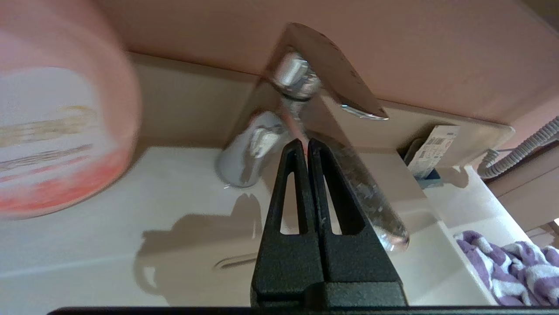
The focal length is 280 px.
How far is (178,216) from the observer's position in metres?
0.258

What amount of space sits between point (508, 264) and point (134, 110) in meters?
0.571

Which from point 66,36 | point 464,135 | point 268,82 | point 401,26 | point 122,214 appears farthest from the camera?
point 464,135

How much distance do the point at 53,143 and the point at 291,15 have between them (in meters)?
0.196

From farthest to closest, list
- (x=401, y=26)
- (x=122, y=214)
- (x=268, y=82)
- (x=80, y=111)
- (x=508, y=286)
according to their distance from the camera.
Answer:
(x=508, y=286) > (x=401, y=26) > (x=122, y=214) > (x=268, y=82) > (x=80, y=111)

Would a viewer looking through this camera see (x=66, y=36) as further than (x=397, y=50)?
No

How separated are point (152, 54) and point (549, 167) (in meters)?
1.035

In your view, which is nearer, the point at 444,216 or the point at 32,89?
the point at 32,89

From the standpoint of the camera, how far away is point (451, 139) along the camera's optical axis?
476 mm

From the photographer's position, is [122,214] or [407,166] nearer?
[122,214]

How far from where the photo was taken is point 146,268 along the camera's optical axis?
0.237 metres

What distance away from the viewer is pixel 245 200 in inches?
11.85

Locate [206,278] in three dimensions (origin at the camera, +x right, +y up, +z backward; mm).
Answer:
(-71, -116, -284)

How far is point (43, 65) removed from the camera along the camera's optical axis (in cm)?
13.2

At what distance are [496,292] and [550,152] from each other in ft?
1.969

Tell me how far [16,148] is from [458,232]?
57.7cm

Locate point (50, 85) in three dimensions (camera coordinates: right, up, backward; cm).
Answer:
(-11.3, 3.9, -14.0)

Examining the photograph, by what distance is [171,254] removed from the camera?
24.4cm

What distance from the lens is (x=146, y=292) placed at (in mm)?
239

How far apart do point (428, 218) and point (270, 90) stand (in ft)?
1.043

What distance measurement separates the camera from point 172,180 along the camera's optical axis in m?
0.280

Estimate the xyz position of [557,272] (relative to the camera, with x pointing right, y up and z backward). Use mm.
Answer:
(412, -160, -415)

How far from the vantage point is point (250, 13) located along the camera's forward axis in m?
0.226
